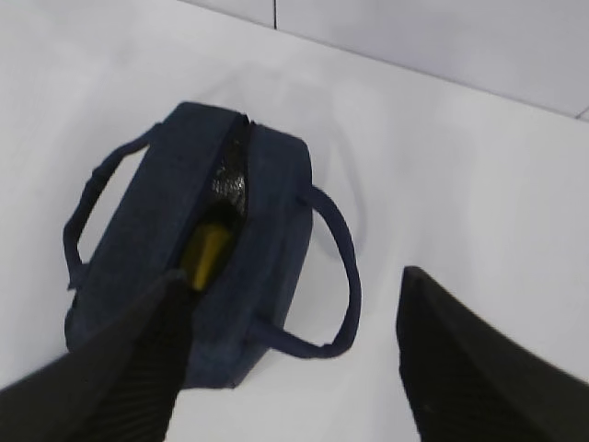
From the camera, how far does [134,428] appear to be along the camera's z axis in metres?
0.083

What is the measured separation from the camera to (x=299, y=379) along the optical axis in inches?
18.04

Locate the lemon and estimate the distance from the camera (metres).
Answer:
(204, 250), 0.418 metres

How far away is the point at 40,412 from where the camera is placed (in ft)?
0.206

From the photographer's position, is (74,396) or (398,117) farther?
(398,117)

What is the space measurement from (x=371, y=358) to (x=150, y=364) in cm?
41.0

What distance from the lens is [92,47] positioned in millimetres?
579

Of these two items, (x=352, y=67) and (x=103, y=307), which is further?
(x=352, y=67)

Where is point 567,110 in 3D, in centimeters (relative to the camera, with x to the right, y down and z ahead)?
(32.7, -11.4, 54.9)

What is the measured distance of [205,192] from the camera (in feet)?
1.075

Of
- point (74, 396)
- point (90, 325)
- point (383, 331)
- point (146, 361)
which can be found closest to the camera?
point (74, 396)

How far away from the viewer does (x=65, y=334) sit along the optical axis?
295 mm

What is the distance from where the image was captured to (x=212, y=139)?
335 millimetres

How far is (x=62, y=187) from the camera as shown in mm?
517

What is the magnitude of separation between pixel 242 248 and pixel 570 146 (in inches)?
17.39

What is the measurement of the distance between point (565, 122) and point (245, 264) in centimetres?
46.1

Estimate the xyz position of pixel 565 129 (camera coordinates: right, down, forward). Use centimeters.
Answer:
(32.8, -9.1, 55.4)

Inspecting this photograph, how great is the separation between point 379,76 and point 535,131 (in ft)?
0.654

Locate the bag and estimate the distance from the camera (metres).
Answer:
(268,212), 0.322 metres
